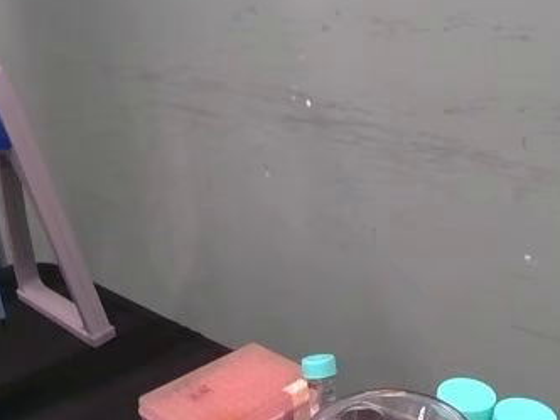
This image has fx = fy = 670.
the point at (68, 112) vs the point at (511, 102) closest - the point at (511, 102)
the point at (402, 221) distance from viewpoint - 0.841 m
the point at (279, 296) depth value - 1.056 m
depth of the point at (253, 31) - 0.939 m
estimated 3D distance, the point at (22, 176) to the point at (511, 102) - 0.500 m
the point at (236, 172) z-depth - 1.045 m
